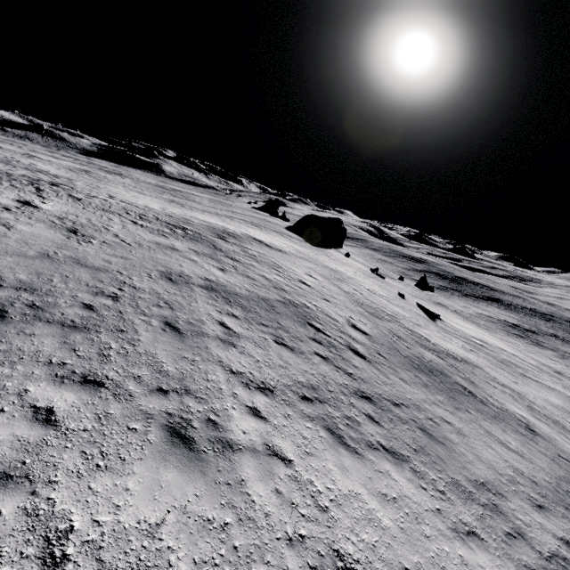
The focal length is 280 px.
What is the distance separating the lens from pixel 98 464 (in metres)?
4.58

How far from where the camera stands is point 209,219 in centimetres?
3522

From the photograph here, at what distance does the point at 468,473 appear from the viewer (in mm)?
8727

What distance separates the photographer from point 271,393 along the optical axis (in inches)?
314

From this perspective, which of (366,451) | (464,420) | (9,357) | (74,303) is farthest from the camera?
(464,420)

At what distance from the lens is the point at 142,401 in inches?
237

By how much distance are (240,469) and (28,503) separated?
10.1ft

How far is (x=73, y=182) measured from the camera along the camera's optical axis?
3412 cm

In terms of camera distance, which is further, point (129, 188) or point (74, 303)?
point (129, 188)

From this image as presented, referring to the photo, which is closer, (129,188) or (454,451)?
(454,451)

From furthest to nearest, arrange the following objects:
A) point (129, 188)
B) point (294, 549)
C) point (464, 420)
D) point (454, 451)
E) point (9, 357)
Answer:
point (129, 188)
point (464, 420)
point (454, 451)
point (9, 357)
point (294, 549)

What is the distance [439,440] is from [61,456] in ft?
34.3

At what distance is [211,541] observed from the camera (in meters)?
4.19

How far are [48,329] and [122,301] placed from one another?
8.16 feet

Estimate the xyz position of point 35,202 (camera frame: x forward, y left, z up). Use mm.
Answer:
(16516, 14477, 4774)

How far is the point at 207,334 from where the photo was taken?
9320 millimetres

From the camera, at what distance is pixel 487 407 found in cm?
1393

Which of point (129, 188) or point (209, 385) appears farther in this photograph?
point (129, 188)

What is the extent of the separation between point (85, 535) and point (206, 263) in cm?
1370

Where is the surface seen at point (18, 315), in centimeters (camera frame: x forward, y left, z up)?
(709, 664, -76)

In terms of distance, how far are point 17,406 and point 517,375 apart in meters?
29.0

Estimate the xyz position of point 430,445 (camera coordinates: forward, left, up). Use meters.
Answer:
(9.17, -4.69, -5.17)

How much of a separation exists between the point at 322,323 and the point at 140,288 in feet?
27.7
